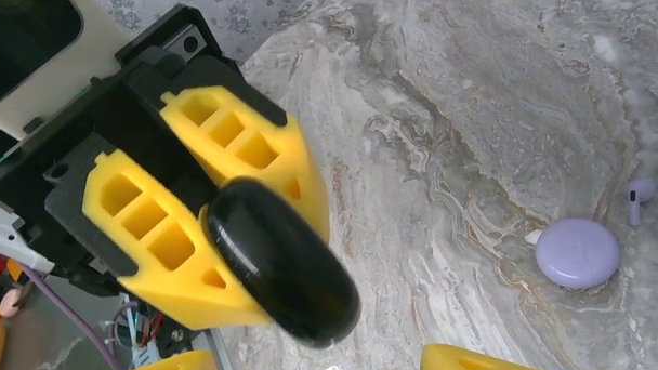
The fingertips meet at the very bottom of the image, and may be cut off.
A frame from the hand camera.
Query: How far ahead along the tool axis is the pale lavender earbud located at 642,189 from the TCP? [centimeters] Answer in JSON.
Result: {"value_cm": 19.2}
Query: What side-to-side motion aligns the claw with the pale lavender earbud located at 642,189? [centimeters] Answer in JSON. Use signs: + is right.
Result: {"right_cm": 22.1}
